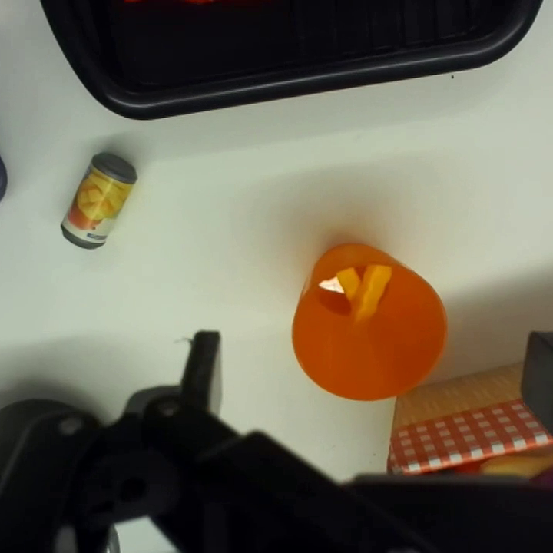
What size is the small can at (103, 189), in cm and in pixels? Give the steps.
Actual size ≈ 5.6 cm
Edge pixels: (76, 244), (120, 157)
Apparent size = √((120 − 76)² + (244 − 157)²) = 97 px
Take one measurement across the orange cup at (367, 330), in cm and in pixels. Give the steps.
Actual size ≈ 8.3 cm
Edge pixels: (338, 395), (399, 262)
Apparent size = √((399 − 338)² + (395 − 262)²) = 146 px
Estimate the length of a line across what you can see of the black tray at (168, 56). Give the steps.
Actual size ≈ 22.0 cm
Edge pixels: (67, 59), (496, 59)
Apparent size = 496 − 67 = 429 px
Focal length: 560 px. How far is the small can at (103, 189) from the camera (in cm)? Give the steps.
Depth = focal length × actual size / apparent size = 560 × 5.6 / 97 = 32.3 cm
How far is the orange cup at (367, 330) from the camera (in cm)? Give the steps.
Depth = focal length × actual size / apparent size = 560 × 8.3 / 146 = 31.8 cm
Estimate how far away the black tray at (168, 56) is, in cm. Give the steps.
Depth = focal length × actual size / apparent size = 560 × 22.0 / 429 = 28.7 cm
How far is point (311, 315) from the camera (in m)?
0.331
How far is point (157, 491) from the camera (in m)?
0.117
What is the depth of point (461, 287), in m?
0.357
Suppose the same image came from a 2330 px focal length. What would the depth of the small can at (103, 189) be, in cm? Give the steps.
Depth = focal length × actual size / apparent size = 2330 × 5.6 / 97 = 134.5 cm
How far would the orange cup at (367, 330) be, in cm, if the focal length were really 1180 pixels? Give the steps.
Depth = focal length × actual size / apparent size = 1180 × 8.3 / 146 = 67.1 cm
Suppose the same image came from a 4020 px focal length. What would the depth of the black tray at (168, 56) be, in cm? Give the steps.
Depth = focal length × actual size / apparent size = 4020 × 22.0 / 429 = 206.2 cm
